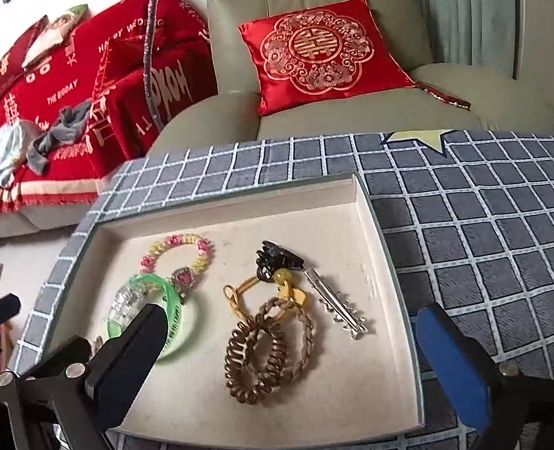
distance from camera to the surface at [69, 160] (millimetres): 894
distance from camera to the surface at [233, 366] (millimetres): 177
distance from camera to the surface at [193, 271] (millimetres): 254
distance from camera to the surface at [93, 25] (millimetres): 1054
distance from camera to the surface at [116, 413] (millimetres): 63
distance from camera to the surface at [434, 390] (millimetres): 147
